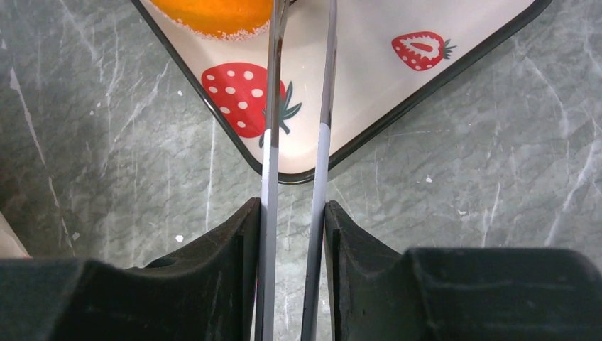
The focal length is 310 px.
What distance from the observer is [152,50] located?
0.899 ft

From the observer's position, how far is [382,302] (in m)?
0.05

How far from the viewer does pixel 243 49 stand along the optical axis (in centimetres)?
25.6

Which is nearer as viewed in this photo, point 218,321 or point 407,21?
point 218,321

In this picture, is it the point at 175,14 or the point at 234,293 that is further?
the point at 175,14

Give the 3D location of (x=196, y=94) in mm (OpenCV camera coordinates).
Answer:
(-97, -66, 270)

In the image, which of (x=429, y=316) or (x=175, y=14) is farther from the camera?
(x=175, y=14)

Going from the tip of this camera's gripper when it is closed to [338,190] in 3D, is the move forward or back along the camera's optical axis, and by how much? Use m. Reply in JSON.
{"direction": "forward", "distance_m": 0.104}

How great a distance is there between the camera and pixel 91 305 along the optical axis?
3.7 cm

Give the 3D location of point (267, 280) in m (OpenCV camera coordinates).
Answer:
(-0.017, 0.047, 0.129)

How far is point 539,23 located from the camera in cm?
22.1

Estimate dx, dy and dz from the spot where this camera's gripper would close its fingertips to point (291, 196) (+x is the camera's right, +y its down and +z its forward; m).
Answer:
(-0.007, 0.004, 0.112)

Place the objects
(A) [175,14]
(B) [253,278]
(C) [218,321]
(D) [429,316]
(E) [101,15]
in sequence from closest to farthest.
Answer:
1. (D) [429,316]
2. (C) [218,321]
3. (B) [253,278]
4. (A) [175,14]
5. (E) [101,15]

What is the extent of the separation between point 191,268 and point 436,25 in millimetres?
241

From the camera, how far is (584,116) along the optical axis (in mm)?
220

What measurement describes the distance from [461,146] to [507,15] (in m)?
0.10

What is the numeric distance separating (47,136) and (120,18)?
0.14 meters

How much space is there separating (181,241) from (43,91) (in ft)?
0.66

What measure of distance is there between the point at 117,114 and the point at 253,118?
0.14 metres

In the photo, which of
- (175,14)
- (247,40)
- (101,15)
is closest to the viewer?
(175,14)

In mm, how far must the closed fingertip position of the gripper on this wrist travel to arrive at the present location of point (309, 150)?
107

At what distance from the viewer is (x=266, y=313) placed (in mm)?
126

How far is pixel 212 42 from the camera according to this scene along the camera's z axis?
10.25 inches

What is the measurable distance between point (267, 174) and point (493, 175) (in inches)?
7.31

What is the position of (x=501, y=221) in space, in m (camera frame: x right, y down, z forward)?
(0.149, 0.040, 0.234)

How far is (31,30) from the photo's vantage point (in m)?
0.29

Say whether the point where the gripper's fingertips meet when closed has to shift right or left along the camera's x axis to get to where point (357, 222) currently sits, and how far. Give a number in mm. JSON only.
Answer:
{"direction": "right", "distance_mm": 47}
